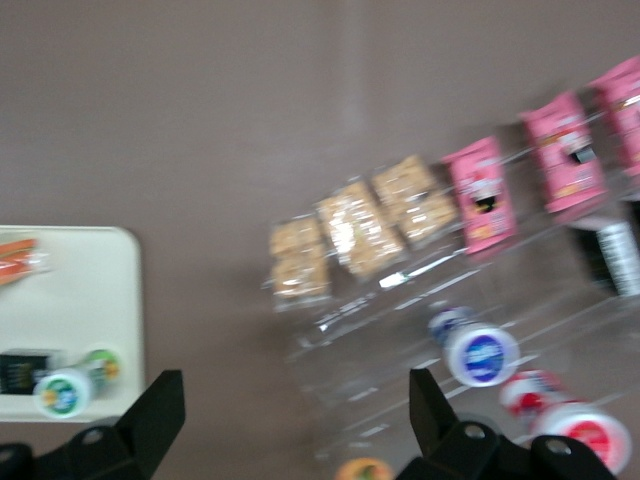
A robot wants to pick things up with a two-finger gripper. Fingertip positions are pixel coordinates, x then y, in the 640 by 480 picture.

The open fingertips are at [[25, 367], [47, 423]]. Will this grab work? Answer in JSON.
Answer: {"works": false, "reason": "misses"}

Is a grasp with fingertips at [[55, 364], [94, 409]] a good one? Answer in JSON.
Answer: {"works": true}

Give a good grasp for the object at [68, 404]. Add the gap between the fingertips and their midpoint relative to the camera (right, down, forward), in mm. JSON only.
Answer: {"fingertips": [[57, 360], [96, 410]], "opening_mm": 77, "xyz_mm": [-300, 176, 463]}

